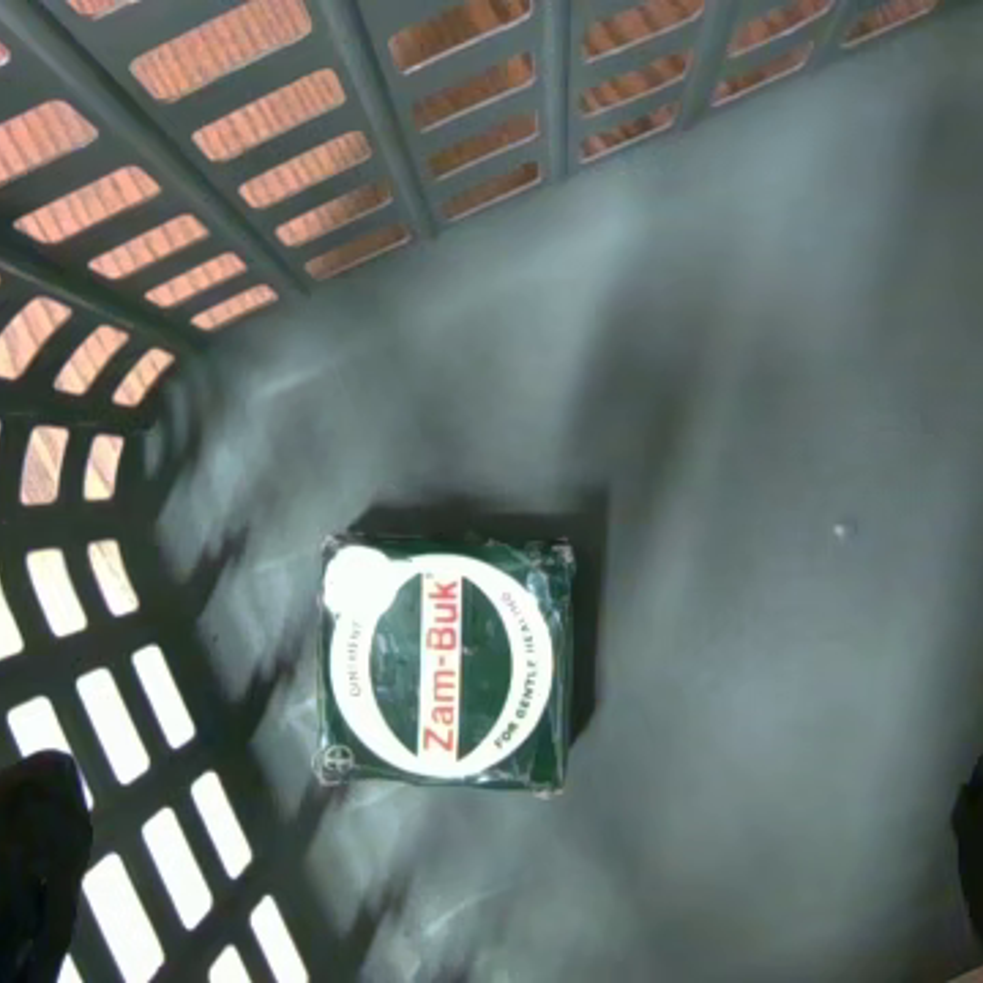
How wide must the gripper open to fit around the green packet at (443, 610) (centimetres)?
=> 6.2 centimetres, roughly.
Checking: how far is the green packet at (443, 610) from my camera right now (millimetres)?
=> About 221 millimetres.
